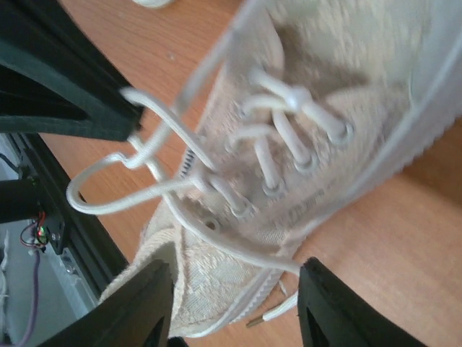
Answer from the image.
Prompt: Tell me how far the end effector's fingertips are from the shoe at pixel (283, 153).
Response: ~4.9 cm

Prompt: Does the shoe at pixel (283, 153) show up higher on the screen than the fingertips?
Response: yes

